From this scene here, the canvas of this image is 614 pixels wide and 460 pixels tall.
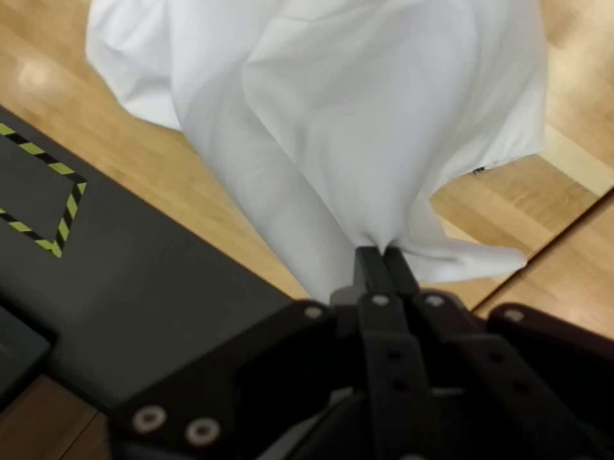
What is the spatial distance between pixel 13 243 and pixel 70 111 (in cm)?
166.2

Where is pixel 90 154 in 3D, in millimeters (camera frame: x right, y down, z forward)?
(-259, -91, 558)

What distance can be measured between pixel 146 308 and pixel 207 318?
265 millimetres

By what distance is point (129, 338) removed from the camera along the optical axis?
202.0 cm

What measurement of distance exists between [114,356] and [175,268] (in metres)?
0.64

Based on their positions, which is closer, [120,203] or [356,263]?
[356,263]

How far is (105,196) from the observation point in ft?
5.57

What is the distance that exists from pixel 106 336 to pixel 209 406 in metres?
2.18

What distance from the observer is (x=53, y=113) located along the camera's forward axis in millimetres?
548

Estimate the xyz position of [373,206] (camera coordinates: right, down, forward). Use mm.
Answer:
(24, -8, 166)

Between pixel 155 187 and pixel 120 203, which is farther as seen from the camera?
pixel 120 203

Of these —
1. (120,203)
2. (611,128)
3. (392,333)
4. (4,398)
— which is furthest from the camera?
(4,398)

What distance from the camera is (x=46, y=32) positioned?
1.667ft

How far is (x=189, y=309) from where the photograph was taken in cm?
186.5

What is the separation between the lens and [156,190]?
1.867ft

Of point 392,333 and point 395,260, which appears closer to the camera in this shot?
point 392,333

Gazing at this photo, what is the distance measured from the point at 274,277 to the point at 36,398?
1982 millimetres

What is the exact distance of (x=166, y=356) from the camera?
202.1 centimetres

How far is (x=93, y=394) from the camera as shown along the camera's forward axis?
7.416 ft

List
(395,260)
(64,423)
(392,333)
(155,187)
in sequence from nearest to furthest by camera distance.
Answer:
1. (392,333)
2. (395,260)
3. (155,187)
4. (64,423)

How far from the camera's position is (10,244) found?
6.264ft

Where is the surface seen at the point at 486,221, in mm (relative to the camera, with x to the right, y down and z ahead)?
(185, -9, 487)

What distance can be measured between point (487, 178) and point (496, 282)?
12.8cm
